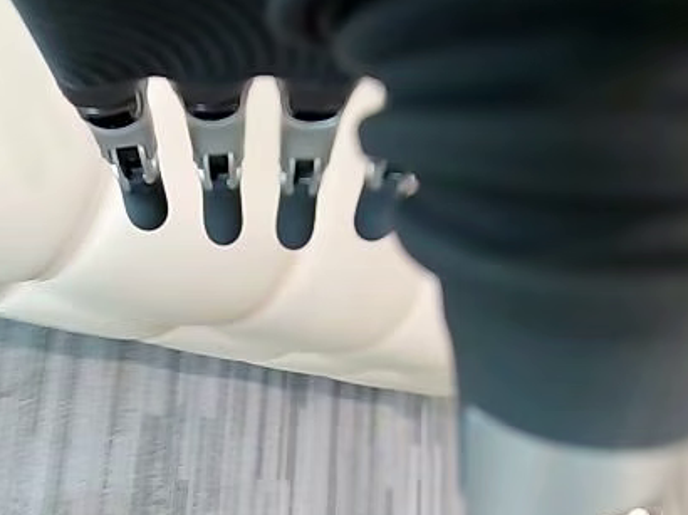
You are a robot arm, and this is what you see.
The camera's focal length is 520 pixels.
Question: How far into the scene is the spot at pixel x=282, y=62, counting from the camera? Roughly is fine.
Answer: 81 millimetres

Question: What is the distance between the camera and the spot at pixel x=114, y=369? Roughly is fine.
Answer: 658 millimetres

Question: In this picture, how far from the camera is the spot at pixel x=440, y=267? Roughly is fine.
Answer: 62 millimetres

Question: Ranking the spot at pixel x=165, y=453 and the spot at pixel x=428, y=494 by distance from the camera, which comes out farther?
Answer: the spot at pixel x=428, y=494

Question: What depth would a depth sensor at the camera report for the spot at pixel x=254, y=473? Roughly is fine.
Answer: 817 millimetres

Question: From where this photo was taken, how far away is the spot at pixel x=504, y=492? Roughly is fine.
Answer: 63 millimetres

